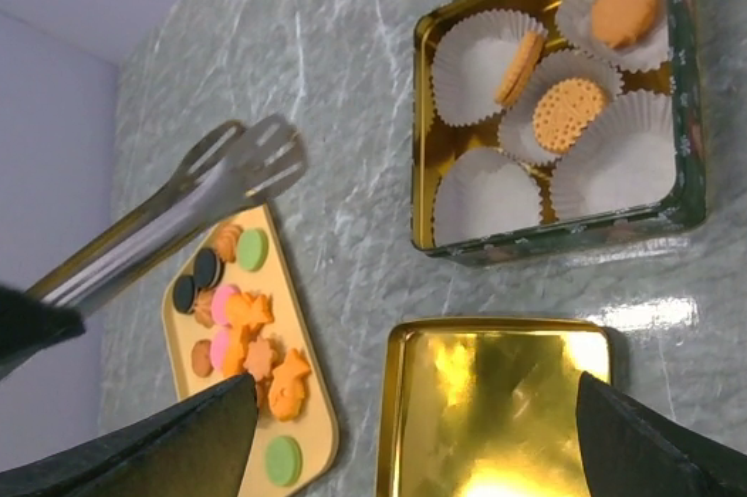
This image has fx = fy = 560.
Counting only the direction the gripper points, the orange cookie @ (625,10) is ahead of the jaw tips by 26.3 cm.
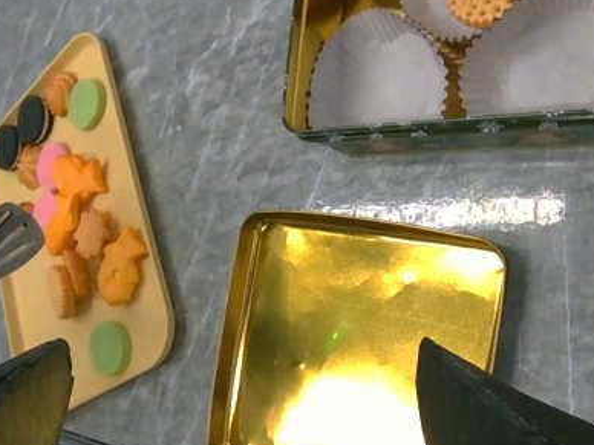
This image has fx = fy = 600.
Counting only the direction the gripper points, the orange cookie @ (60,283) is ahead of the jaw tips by 23.9 cm.
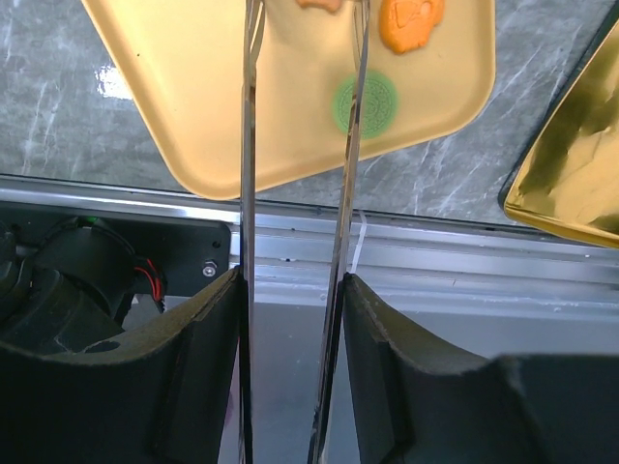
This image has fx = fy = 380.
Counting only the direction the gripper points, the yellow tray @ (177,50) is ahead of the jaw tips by 14.6 cm.
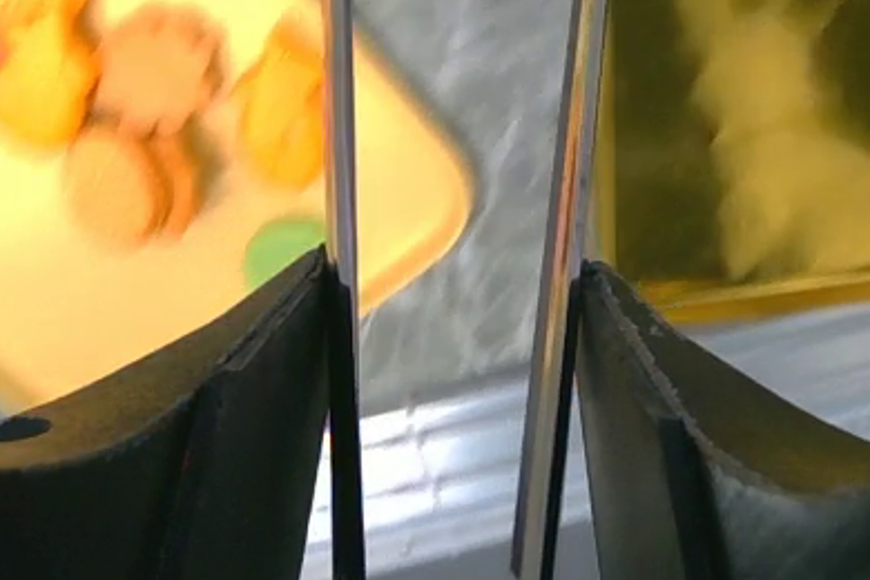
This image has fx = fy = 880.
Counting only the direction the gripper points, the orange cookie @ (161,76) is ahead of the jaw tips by 15.0 cm.
